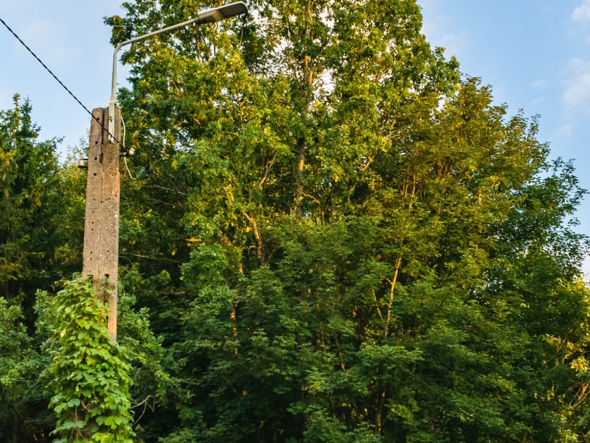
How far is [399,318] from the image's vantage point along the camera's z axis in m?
20.1

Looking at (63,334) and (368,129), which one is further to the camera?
(368,129)

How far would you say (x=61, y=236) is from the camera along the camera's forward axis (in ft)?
76.9

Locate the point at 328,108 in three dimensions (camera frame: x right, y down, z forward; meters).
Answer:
(0.82, -2.62, 21.81)

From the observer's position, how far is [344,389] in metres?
18.0

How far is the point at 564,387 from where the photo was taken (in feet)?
74.6

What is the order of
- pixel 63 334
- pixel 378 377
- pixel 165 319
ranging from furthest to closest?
1. pixel 165 319
2. pixel 378 377
3. pixel 63 334

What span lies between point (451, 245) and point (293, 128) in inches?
183

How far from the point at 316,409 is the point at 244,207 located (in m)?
4.91

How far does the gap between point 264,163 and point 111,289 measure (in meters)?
13.4

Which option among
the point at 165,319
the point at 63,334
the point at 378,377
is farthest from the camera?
the point at 165,319

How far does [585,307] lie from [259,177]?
9.04 m

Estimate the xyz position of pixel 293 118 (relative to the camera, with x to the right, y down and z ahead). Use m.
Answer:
(0.02, -2.30, 21.11)

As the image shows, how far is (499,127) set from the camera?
79.1 ft

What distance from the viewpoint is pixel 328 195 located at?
22.1 metres

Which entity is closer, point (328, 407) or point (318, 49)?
point (328, 407)

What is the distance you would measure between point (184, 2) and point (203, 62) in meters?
1.51

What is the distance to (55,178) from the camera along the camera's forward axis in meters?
25.6

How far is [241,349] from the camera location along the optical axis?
62.8 feet

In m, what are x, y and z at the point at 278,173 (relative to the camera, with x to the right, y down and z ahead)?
(-0.34, -1.13, 22.54)

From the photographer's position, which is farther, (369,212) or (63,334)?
(369,212)

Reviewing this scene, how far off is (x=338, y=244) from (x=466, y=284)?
364cm

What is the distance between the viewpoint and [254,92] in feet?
68.7
